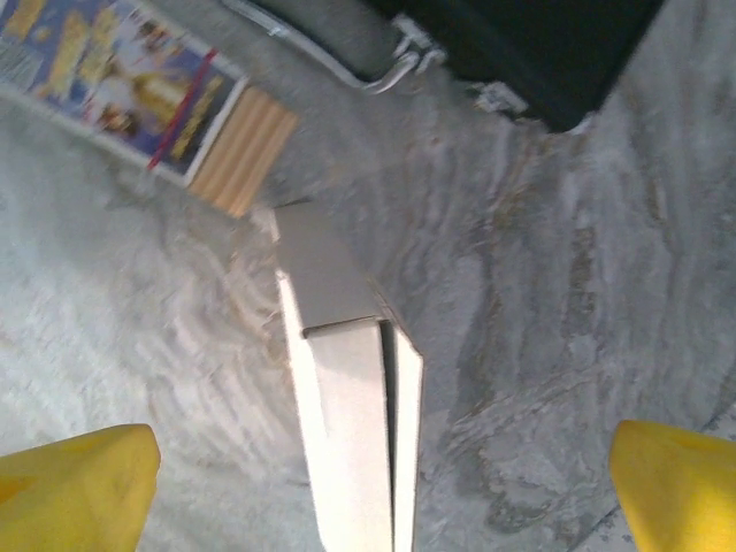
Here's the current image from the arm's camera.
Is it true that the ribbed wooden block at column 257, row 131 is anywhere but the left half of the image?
No
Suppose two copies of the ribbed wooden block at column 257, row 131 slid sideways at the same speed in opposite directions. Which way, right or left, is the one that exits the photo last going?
Right
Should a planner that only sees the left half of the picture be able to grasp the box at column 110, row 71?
Yes
